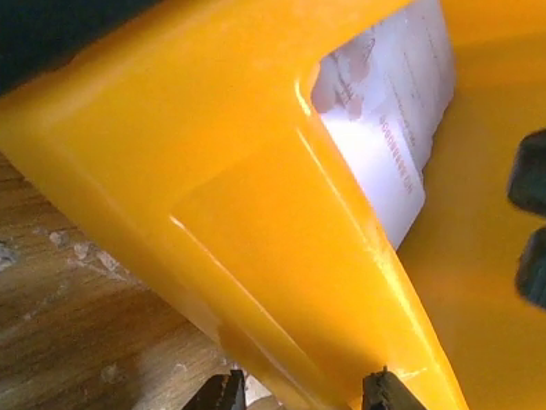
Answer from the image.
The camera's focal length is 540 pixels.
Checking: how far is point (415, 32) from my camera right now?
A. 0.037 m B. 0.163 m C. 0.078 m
B
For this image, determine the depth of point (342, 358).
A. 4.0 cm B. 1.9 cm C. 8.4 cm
C
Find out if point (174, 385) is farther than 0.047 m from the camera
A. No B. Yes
B
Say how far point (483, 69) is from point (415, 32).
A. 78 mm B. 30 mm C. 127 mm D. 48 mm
D
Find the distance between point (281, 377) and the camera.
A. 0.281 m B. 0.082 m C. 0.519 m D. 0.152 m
B
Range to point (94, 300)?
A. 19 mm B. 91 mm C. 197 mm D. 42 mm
B
